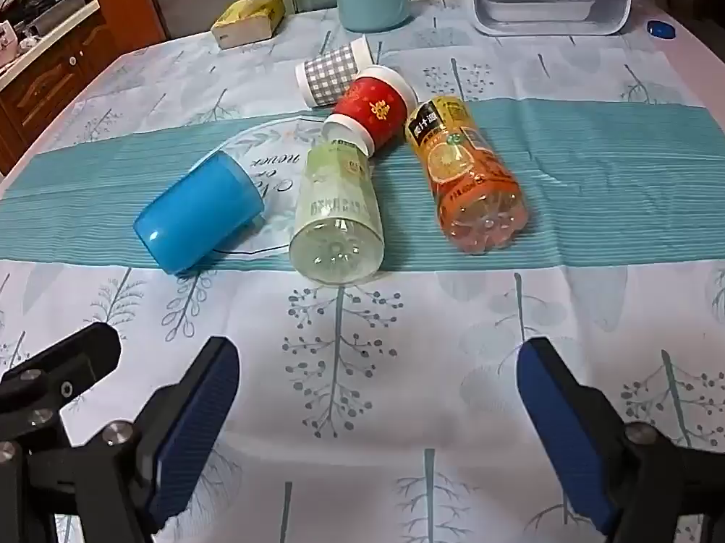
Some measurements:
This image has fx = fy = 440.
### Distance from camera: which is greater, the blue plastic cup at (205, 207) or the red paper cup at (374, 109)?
the red paper cup

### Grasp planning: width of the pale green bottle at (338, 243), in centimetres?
6 cm

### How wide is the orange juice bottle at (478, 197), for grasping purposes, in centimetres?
5 cm

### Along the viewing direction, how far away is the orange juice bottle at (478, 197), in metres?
0.29 m

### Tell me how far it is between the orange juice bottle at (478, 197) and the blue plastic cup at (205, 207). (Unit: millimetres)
210 mm

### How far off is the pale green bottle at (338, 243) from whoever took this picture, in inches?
12 in

